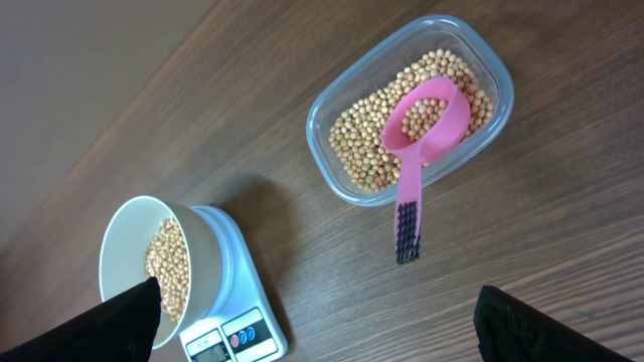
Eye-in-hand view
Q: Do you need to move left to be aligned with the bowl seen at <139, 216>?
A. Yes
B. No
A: A
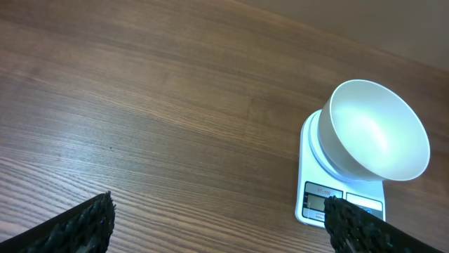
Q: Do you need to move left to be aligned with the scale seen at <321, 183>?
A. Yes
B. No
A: B
